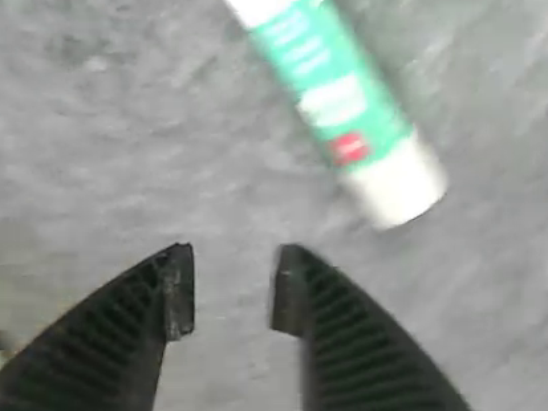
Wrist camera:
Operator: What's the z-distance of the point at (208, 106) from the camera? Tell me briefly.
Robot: Estimated at 0.175m.
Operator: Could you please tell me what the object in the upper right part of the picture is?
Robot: It looks like a glue stick.
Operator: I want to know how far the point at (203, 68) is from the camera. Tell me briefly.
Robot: About 0.168m from the camera.
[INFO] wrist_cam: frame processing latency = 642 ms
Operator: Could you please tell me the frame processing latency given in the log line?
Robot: 642 ms
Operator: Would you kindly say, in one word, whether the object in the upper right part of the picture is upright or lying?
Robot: Lying
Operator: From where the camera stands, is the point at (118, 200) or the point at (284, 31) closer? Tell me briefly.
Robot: That would be the point at (284, 31).
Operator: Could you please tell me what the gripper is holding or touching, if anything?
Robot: The gripper doesn't appear to be holding or touching anything.
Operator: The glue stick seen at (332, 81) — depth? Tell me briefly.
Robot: Somewhere near 0.160m.
